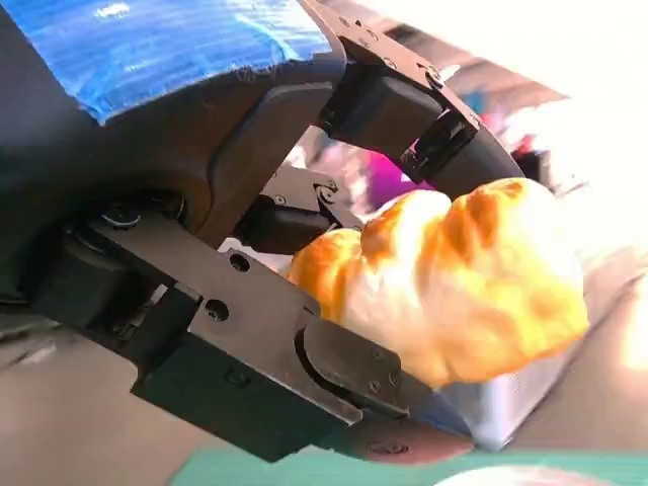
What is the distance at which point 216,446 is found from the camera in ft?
1.57

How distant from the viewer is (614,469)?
1.276 feet

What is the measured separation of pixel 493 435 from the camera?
3.949 feet

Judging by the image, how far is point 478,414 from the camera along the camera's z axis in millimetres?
1216

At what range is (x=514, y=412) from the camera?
4.239 feet

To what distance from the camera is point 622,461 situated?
1.311 ft

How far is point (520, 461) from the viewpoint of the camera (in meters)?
0.42
